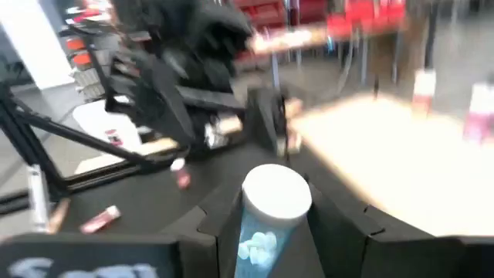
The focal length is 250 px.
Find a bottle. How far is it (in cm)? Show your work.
Location: (179, 169)
Endpoints: (175, 159), (185, 189)
Apparent size = √((185 - 175)² + (189 - 159)²) = 32 px
Real size ≈ 7.5 cm
Depth = focal length · real size / apparent size = 250 · 7.5 / 32 = 58.6 cm
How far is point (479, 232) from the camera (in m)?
0.222
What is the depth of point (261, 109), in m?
0.245
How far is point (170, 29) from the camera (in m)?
0.264
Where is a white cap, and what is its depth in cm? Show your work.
Location: (276, 191)
Endpoints: (246, 177), (308, 208)
Apparent size = √((308 - 246)² + (208 - 177)²) = 69 px
Real size ≈ 2.6 cm
Depth = focal length · real size / apparent size = 250 · 2.6 / 69 = 9.4 cm
